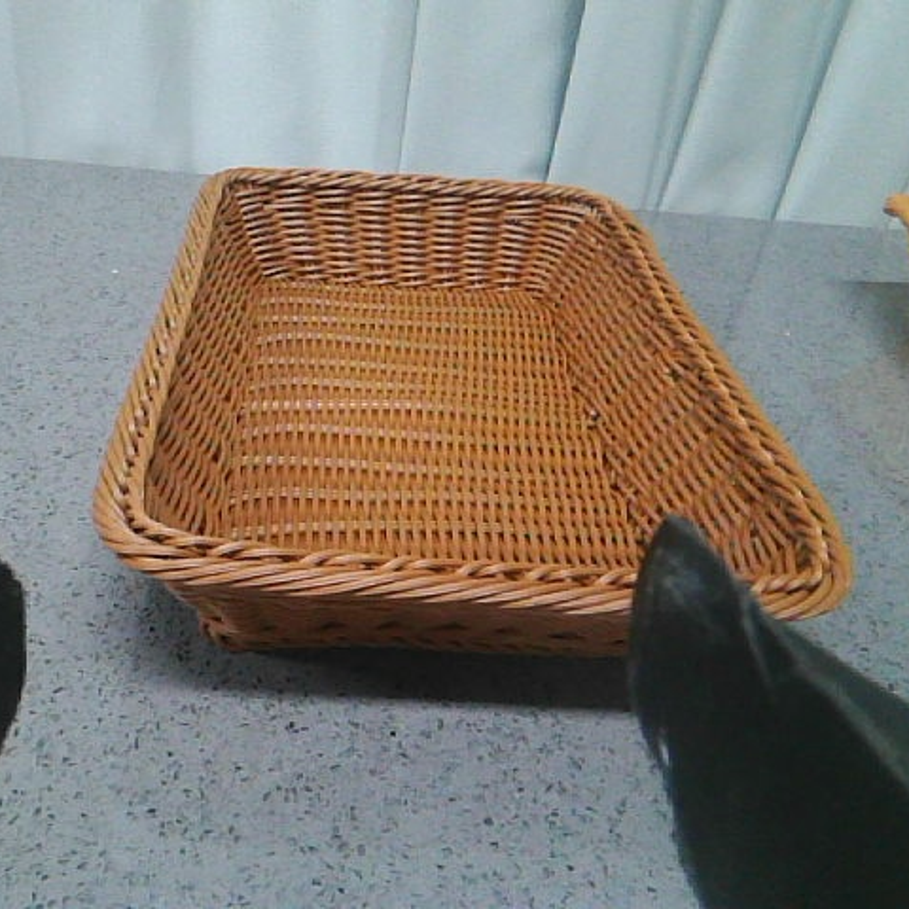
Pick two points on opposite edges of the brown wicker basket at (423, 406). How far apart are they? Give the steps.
Real size ≈ 24.1 cm
Edge pixels: (123, 407), (763, 417)
Apparent size = √((763 − 123)² + (417 − 407)²) = 640 px
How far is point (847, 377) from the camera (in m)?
0.534
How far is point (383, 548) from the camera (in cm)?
36.0
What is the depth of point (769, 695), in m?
0.080
